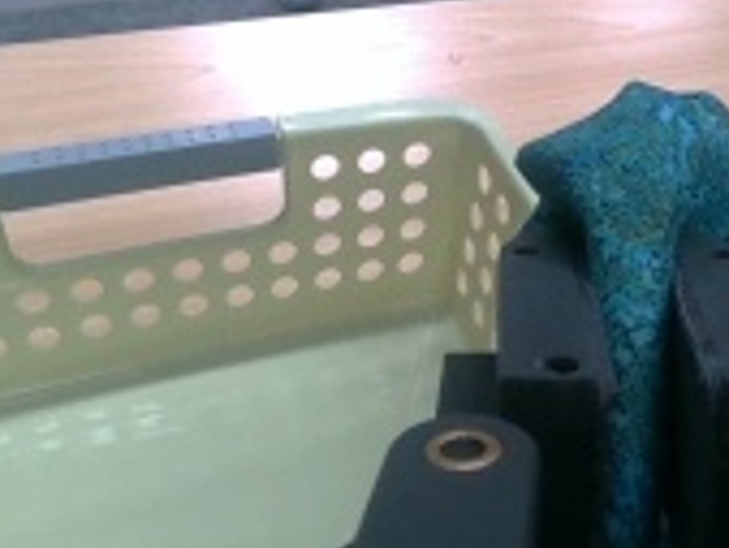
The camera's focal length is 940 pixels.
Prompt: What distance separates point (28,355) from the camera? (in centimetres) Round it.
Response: About 31 cm.

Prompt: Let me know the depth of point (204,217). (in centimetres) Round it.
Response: 38 cm.

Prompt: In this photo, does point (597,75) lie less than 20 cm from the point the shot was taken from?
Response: No

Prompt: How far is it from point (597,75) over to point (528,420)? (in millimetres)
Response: approx 416 mm

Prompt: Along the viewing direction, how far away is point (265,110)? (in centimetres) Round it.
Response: Somewhere near 43 cm.

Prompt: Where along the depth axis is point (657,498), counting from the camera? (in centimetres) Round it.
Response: Close to 8 cm.

